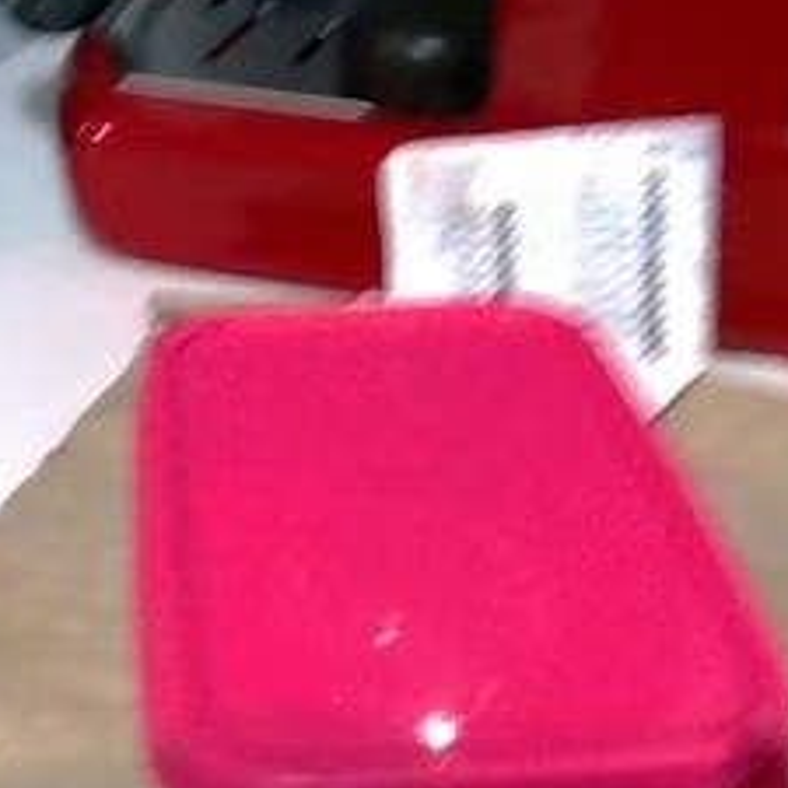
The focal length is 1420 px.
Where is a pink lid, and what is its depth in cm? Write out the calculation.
Location: (443, 607)
Edge pixels: (140, 591), (723, 552)
Span in the image = sqrt((723 - 140)^2 + (591 - 552)^2) = 584 px
True span: about 5.7 cm
Distance = focal length * true span / span in the image = 1420 * 5.7 / 584 = 13.9 cm
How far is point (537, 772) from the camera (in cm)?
11.6
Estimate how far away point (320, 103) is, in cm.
32.6
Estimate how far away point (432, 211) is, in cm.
29.5
